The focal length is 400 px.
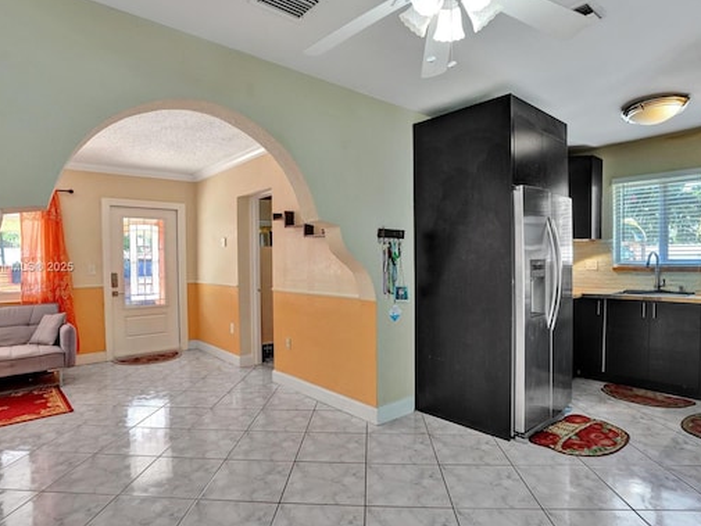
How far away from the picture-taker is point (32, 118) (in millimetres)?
1756

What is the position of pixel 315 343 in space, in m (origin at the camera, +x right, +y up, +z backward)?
(-0.34, -0.78, -3.85)

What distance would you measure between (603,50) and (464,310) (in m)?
1.90

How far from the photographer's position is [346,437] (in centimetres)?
297

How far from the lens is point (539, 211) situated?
3.00 meters

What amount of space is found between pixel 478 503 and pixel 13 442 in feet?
10.7

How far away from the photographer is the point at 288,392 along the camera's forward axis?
4.02m

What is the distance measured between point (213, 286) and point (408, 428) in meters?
3.58

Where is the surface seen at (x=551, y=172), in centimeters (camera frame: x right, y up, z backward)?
(163, 73, -330)

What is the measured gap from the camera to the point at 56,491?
2.24 m

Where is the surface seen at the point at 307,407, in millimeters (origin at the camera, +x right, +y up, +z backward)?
(-392, -1308, -3597)

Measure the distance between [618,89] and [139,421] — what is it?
15.1ft

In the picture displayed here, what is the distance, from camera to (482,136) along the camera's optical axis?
9.89 feet

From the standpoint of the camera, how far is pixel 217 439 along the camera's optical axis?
2.93 meters

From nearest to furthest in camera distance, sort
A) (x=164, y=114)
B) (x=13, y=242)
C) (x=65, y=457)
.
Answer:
(x=65, y=457), (x=164, y=114), (x=13, y=242)

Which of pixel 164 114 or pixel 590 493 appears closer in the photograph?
pixel 590 493

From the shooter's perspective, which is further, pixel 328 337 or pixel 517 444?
pixel 328 337

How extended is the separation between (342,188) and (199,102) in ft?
3.69

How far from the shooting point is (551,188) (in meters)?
3.30

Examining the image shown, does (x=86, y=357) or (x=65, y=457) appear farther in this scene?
(x=86, y=357)

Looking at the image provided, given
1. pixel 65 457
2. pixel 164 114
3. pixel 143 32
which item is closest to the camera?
pixel 143 32

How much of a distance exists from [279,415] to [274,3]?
296 cm

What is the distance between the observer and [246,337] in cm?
508
